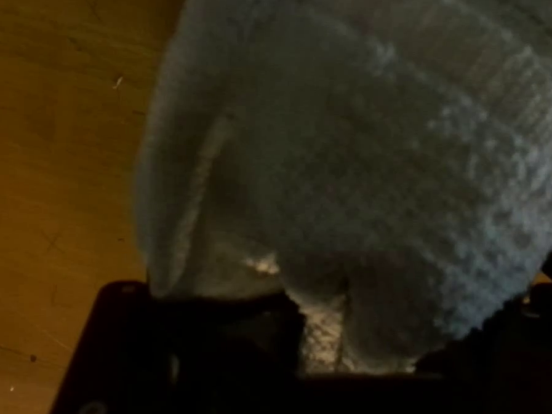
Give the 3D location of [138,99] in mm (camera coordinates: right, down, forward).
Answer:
(-77, -60, 247)

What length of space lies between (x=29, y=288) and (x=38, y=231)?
0.043 m

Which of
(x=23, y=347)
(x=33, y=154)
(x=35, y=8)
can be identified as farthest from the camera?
(x=23, y=347)

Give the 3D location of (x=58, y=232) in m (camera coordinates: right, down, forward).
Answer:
(-0.137, 0.016, 0.274)

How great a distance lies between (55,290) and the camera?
0.287 metres

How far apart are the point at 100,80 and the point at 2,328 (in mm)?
188

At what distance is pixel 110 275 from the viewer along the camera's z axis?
0.282 m

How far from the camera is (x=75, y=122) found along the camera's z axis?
0.252 m

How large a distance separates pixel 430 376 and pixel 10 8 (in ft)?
0.871

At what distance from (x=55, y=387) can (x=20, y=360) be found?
0.032 metres

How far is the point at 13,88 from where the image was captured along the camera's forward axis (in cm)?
24.7

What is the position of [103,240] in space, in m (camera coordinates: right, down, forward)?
(-0.108, 0.021, 0.275)

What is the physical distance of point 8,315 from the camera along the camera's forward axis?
0.294 meters

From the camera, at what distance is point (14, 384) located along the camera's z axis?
312mm

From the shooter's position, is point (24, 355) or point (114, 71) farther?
point (24, 355)

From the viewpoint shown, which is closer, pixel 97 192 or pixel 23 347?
pixel 97 192

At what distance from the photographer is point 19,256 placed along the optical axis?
28.0cm

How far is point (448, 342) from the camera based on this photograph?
0.332 ft

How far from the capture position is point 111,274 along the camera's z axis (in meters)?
0.282

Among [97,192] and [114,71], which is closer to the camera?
[114,71]

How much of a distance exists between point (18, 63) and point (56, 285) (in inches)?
5.46

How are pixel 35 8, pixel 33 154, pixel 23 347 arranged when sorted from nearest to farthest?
pixel 35 8
pixel 33 154
pixel 23 347

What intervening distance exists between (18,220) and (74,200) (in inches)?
1.62
